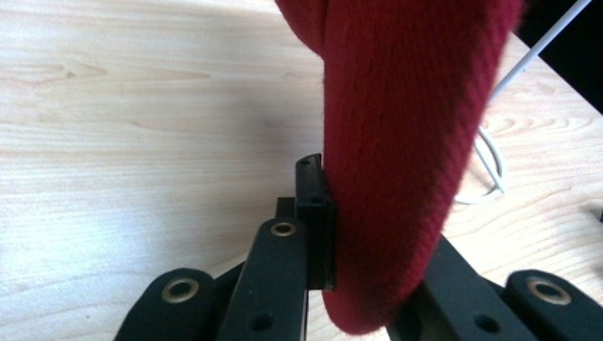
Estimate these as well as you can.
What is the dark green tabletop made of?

The tabletop isn't dark green; it is a light colour with a wood-grain look.

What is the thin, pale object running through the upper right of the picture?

It looks like a white cable or cord.

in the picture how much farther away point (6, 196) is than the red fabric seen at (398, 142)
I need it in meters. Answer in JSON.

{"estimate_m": 0.099}

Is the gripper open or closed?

The gripper looks mostly closed, with its jaws pinching what it holds.

